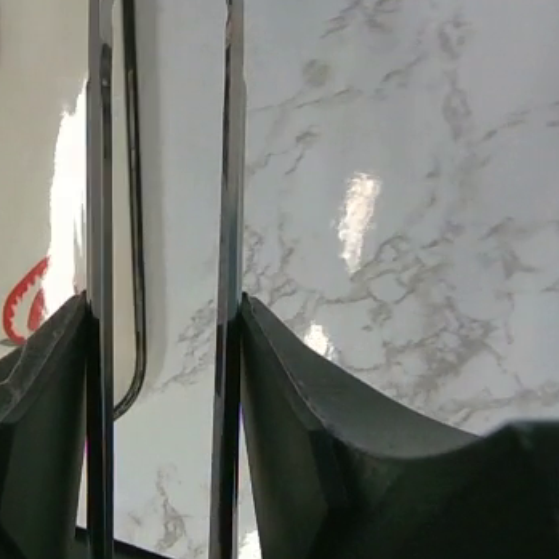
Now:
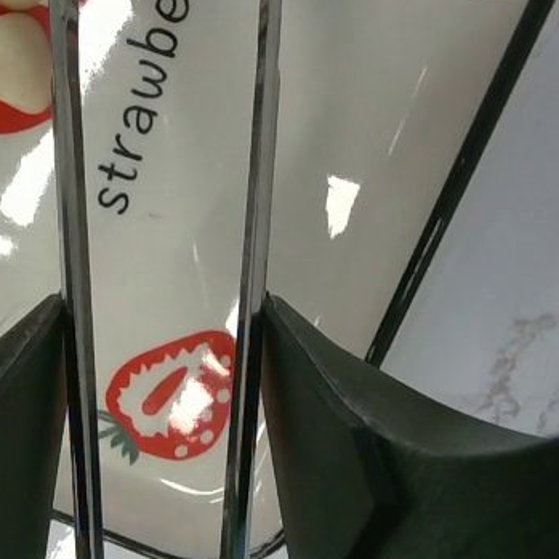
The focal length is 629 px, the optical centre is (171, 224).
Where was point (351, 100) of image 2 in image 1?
[65, 78]
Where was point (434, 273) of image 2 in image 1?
[164, 165]
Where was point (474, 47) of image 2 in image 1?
[115, 19]
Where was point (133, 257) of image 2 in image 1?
out of view
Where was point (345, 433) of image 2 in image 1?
on the gripper
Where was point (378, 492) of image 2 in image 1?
on the gripper
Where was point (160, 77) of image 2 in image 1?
out of view
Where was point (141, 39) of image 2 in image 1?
out of view
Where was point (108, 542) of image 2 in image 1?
hidden
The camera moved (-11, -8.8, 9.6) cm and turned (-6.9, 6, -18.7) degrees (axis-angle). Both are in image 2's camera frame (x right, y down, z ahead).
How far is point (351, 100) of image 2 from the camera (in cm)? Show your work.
Same point in image 1: (65, 78)
Lens distortion: small
With the camera's turn undone = (65, 78) rotated by (6.9, -6, 18.7) degrees = (60, -46)
Shift in x = 60 - 351 = -291 px
Pixels from centre = 60 - 171 = -111 px
Depth = (focal length × move right - pixels from centre × move ahead) / shift = (629 × (-11) - (-111) × 9.6) / (-291) = (-6919 - (-1065.6)) / (-291) = -5853.4 / (-291) = 20.1 cm
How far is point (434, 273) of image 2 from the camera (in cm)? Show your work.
Same point in image 1: (164, 165)
Lens distortion: small
With the camera's turn undone = (164, 165) rotated by (6.9, -6, 18.7) degrees = (130, 78)
Shift in x = 130 - 434 = -304 px
Pixels from centre = 130 - 171 = -41 px
Depth = (focal length × move right - pixels from centre × move ahead) / shift = (629 × (-11) - (-41) × 9.6) / (-304) = (-6919 - (-393.6)) / (-304) = -6525.4 / (-304) = 21.5 cm
